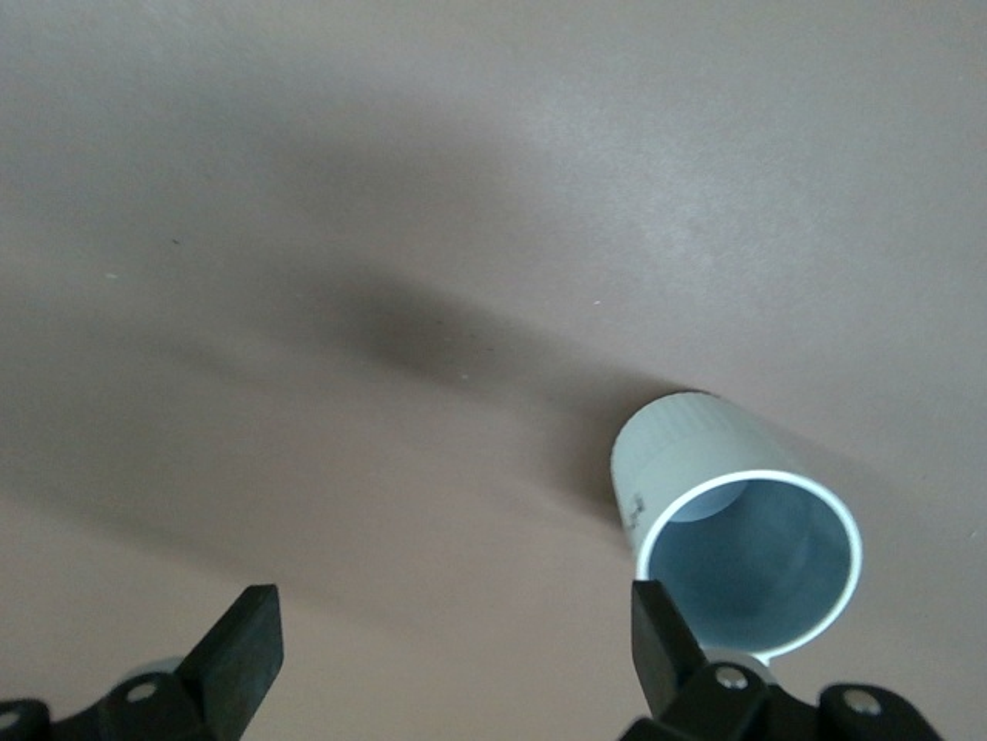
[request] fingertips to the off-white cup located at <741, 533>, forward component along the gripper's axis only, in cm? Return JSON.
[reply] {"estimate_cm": 12.0}
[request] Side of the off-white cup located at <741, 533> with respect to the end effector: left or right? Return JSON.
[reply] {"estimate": "right"}
